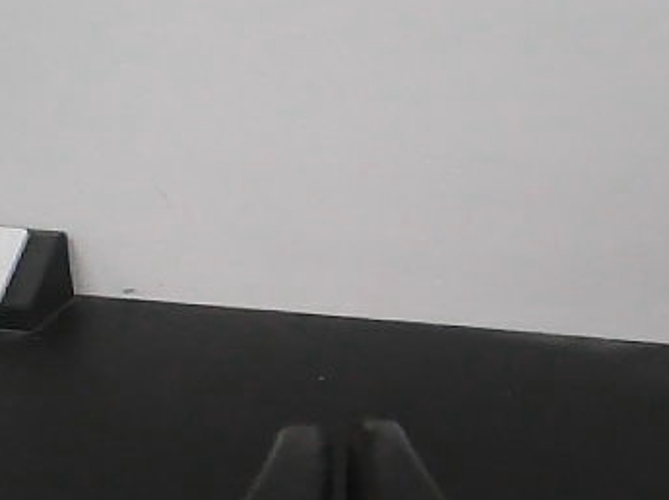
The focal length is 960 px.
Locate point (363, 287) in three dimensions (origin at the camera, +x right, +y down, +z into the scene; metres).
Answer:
(0.028, 0.037, 0.920)

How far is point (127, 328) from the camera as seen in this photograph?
0.901 metres

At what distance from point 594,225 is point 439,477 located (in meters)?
0.305

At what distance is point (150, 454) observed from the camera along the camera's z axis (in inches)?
27.61

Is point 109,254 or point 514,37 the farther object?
point 109,254

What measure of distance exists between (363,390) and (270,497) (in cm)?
69.9

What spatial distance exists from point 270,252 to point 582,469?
372mm

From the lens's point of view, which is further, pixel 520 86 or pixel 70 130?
pixel 70 130

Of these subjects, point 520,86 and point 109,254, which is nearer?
point 520,86

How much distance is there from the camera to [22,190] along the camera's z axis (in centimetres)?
94.8

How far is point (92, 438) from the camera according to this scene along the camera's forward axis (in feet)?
2.363

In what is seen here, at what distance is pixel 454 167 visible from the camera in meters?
0.861

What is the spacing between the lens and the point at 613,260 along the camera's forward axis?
86.9 cm

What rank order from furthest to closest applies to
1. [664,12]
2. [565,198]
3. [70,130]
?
[70,130] > [565,198] > [664,12]

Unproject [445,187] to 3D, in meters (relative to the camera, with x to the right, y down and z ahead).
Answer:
(0.100, -0.057, 0.869)

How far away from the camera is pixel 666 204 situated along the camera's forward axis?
84.2 cm

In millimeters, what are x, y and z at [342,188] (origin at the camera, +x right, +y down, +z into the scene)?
(7, -57, 887)

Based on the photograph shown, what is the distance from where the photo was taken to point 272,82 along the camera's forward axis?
86.1cm

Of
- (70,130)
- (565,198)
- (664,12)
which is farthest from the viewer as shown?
(70,130)

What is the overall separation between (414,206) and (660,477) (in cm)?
32.5

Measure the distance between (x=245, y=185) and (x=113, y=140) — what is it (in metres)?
0.133

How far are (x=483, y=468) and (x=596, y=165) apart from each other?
30.2cm

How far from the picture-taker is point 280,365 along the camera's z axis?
833 mm
